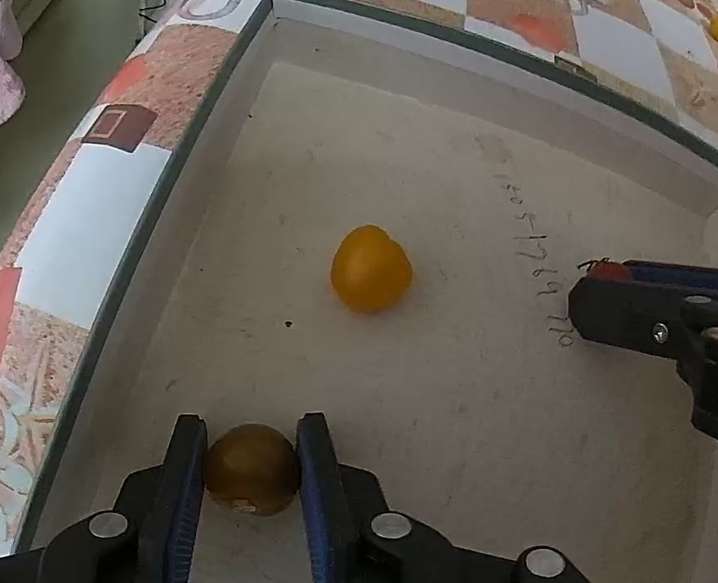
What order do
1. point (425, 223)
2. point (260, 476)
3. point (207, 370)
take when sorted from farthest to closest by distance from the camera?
1. point (425, 223)
2. point (207, 370)
3. point (260, 476)

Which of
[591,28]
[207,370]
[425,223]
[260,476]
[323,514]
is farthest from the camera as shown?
[591,28]

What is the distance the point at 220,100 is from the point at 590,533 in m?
0.171

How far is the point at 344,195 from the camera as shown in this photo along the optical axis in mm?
159

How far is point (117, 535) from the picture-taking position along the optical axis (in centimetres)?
6.9

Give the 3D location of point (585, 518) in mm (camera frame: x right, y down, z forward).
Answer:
(73, 67, 133)

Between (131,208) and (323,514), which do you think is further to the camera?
(131,208)

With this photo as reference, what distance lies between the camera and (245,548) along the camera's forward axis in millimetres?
116

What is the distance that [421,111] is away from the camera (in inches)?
7.09

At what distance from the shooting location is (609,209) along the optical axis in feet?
0.586

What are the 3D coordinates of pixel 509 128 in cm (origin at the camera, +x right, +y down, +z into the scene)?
(6.0, -6.2, 18.4)

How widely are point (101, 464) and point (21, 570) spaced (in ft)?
0.186

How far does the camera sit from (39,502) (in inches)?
3.44

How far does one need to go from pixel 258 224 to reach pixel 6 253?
8.7 cm

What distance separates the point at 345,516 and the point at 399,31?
5.94 inches

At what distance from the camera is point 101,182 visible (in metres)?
0.148

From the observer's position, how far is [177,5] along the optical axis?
0.193 m

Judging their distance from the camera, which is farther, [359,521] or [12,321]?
[12,321]

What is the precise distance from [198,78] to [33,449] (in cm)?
14.2

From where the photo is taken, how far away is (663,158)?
174 mm

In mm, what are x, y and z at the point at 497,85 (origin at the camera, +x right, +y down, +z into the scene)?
(53, -74, 170)

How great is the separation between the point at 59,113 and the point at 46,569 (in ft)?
2.214

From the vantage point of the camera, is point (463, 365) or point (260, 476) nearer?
point (260, 476)
